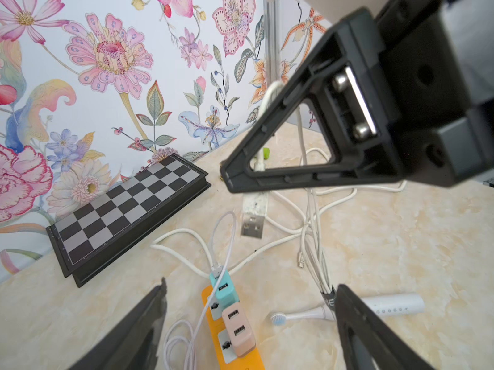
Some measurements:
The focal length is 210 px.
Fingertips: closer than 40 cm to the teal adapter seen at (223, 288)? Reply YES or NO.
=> YES
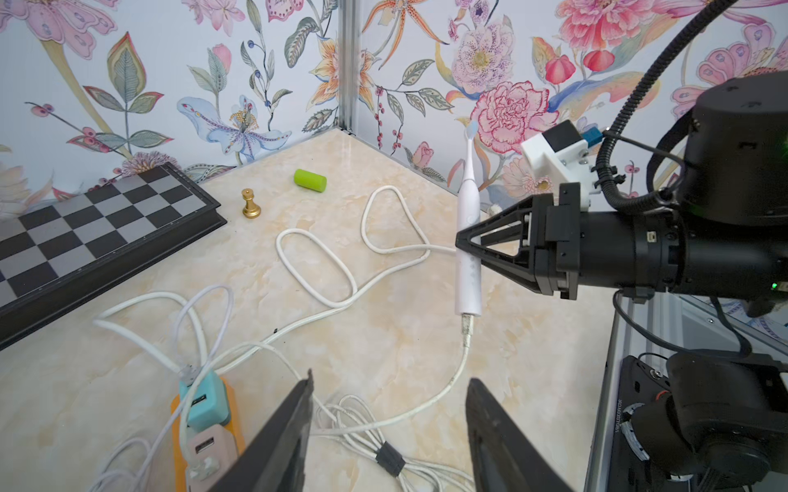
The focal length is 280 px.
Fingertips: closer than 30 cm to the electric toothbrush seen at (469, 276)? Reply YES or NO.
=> YES
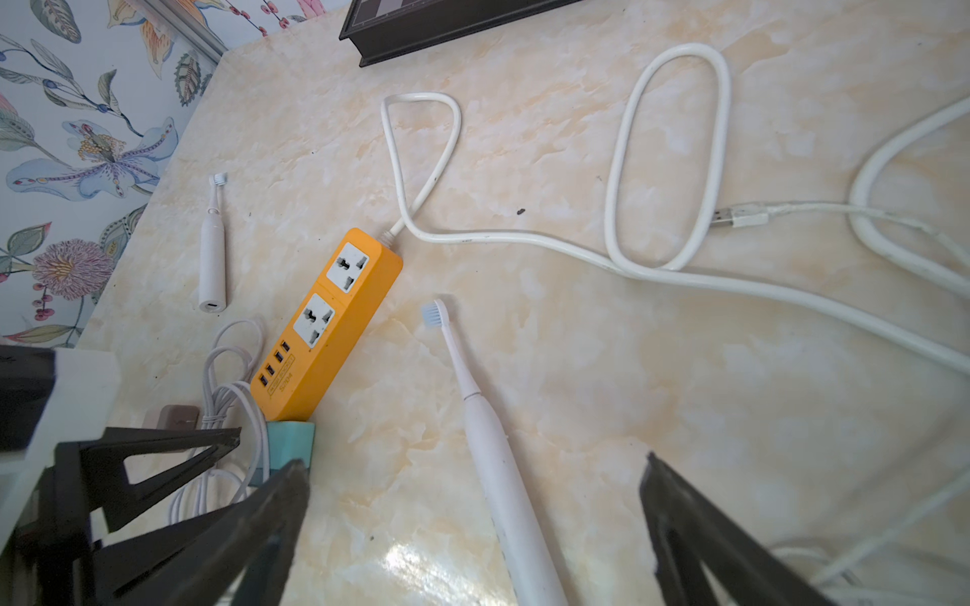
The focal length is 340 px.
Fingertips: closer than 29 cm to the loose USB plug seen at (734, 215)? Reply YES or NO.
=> YES
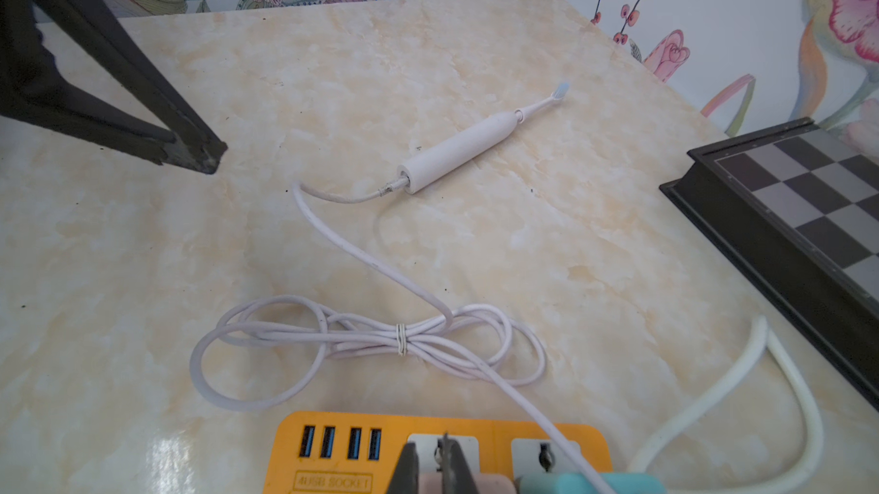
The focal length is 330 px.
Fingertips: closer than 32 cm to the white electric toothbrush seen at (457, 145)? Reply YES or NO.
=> YES
